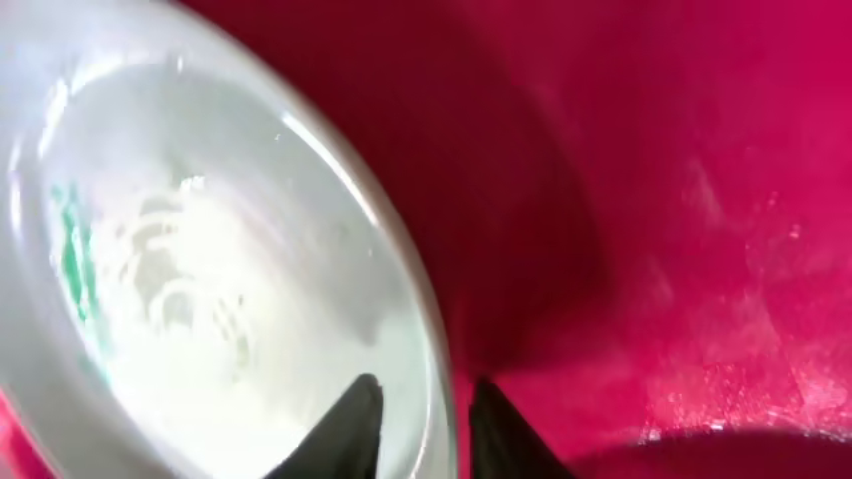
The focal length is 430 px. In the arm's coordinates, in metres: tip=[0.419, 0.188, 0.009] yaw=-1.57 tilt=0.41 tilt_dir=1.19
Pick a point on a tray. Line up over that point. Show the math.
Tray: pixel (639, 200)
Where the gripper would land: (438, 370)
Gap right in the picture ≈ 0.039 m
Gap up in the picture ≈ 0.045 m
Picture right, in the arm's axes = (cos(yaw), sin(yaw)) = (cos(-1.57), sin(-1.57)) = (0.001, -1.000)
Picture up, in the arm's axes = (-sin(yaw), cos(yaw)) = (1.000, 0.001)
Move = gap right × picture right + gap up × picture up = 0.039 × (0.001, -1.000) + 0.045 × (1.000, 0.001) = (0.045, -0.039) m
New position = tip + move = (0.419, 0.188) + (0.045, -0.039) = (0.464, 0.149) m
Length of the move = √(0.045² + (-0.039)²) = 0.060 m
Lined up already (within 0.02 m)? 0.060 ≥ 0.02, so no
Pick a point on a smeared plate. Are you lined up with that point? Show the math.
Smeared plate: pixel (200, 266)
Where the gripper would land: (438, 370)
Gap right in the picture ≈ -0.075 m
Gap up in the picture ≈ 0.016 m
Picture right, in the arm's axes = (cos(yaw), sin(yaw)) = (cos(-1.57), sin(-1.57)) = (0.001, -1.000)
Picture up, in the arm's axes = (-sin(yaw), cos(yaw)) = (1.000, 0.001)
Move = gap right × picture right + gap up × picture up = -0.075 × (0.001, -1.000) + 0.016 × (1.000, 0.001) = (0.016, 0.075) m
New position = tip + move = (0.419, 0.188) + (0.016, 0.075) = (0.435, 0.263) m
Length of the move = √(0.016² + 0.075²) = 0.077 m
Lined up (within 0.02 m)? 0.077 ≥ 0.02, so no
